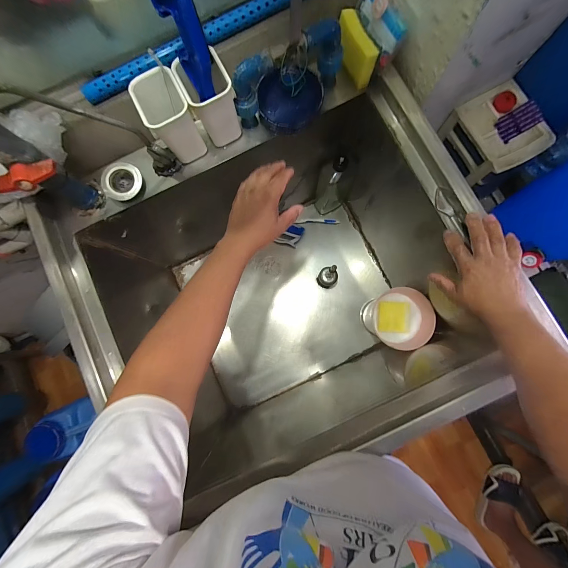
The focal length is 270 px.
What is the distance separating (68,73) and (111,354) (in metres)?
0.481

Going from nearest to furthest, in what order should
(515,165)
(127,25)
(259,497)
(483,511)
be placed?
(259,497) < (127,25) < (515,165) < (483,511)

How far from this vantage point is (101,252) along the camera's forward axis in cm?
78.6

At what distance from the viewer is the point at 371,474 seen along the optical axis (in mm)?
364

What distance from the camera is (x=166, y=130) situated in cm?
42.7

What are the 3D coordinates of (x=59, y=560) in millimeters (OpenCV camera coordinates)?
(-139, 171, 164)

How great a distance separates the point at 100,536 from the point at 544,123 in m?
0.905

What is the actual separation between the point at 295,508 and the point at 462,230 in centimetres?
48.0

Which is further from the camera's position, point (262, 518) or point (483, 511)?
point (483, 511)

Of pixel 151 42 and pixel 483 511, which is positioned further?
pixel 483 511

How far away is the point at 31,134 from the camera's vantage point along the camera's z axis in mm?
413

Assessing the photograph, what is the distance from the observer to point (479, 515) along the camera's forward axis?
122.7 cm

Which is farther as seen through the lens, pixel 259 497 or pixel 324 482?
pixel 324 482

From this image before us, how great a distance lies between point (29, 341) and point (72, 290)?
1.282m

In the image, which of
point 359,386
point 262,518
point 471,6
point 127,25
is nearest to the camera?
point 262,518

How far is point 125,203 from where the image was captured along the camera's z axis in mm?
512

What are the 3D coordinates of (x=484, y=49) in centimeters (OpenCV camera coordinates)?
(32.8, -38.4, 43.4)

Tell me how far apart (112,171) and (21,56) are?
0.617 feet

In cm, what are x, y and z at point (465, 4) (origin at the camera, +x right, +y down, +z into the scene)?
(23.8, -36.7, 34.9)

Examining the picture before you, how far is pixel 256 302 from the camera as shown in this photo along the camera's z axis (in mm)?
877

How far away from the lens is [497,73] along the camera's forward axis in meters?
0.519

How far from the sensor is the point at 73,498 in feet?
0.649

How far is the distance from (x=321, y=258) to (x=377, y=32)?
0.551 metres
